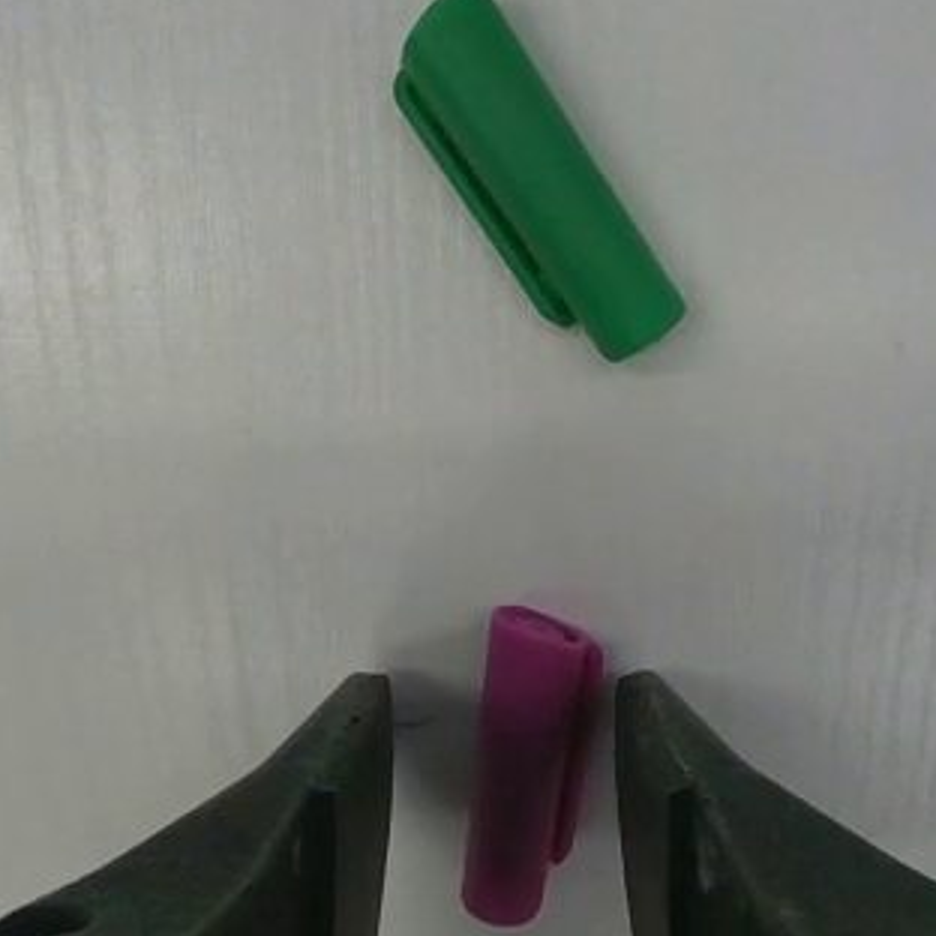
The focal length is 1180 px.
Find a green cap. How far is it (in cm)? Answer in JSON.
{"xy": [481, 109], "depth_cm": 12.0}
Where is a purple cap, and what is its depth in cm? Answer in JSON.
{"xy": [541, 664], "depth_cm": 14.1}
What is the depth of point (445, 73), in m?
0.119
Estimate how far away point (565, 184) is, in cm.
12.2
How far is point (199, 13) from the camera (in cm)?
12.7
